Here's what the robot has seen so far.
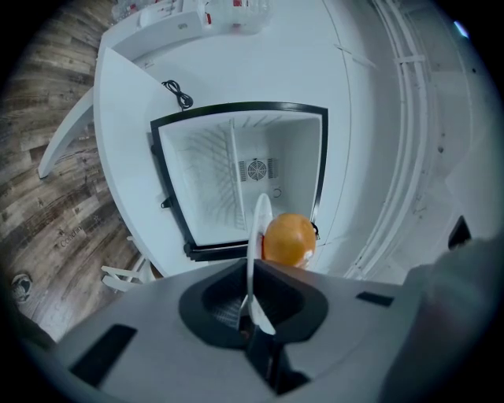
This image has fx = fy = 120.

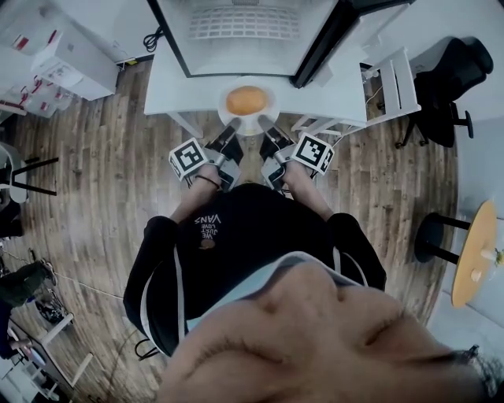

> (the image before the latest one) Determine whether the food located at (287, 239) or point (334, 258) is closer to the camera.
food located at (287, 239)
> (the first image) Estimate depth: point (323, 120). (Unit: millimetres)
255
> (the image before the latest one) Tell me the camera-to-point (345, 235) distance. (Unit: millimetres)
1570
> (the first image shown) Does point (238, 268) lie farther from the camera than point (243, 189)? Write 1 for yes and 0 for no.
0
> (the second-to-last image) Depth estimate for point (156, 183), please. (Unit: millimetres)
267
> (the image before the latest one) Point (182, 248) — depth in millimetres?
354
